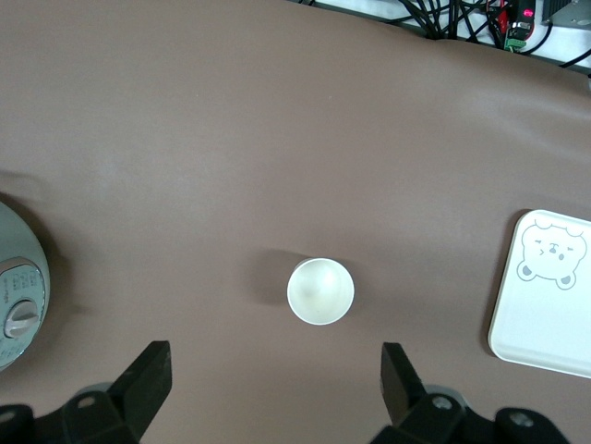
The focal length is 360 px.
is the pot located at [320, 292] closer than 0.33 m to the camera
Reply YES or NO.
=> NO
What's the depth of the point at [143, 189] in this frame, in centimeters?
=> 47.2 cm or so.
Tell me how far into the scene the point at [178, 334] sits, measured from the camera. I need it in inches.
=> Looks like 19.0 in.
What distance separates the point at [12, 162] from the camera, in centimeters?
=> It's roughly 45.9 cm from the lens.
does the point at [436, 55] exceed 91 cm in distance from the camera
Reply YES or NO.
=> NO
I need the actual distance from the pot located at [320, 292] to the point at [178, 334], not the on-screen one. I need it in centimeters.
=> It's about 20.1 cm.
